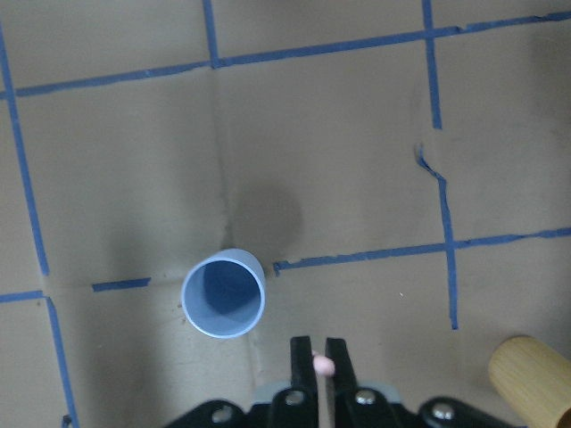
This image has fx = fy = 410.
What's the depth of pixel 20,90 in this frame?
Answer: approx. 47.8 cm
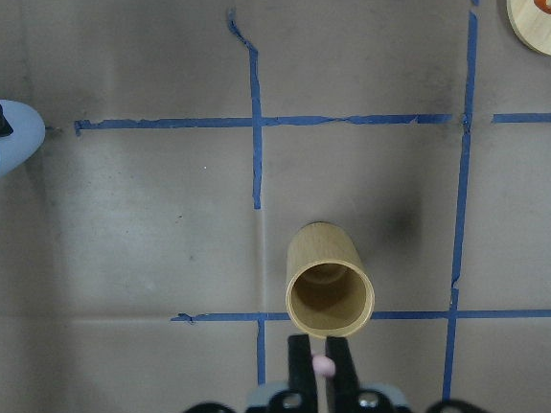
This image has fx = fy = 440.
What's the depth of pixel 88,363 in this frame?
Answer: approx. 57.6 cm
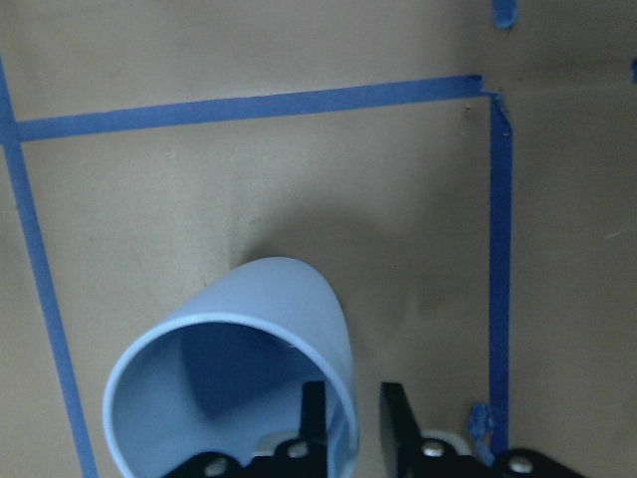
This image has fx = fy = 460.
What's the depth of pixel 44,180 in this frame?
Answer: approx. 23.4 cm
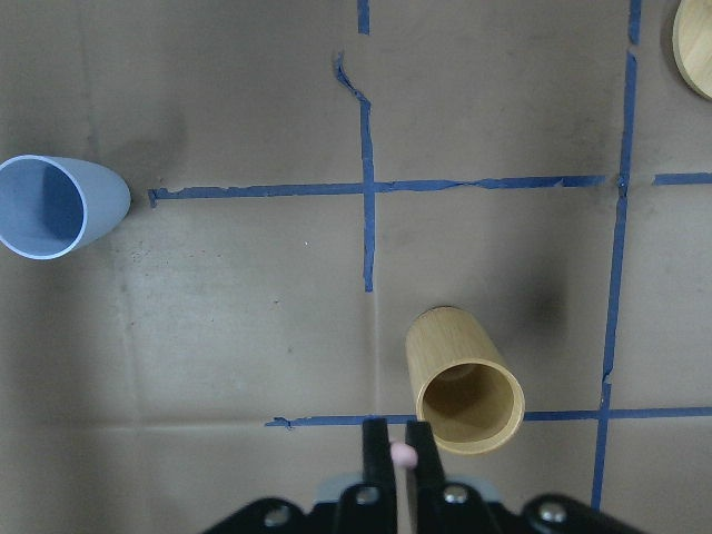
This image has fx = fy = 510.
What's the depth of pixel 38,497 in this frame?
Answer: approx. 56.0 cm
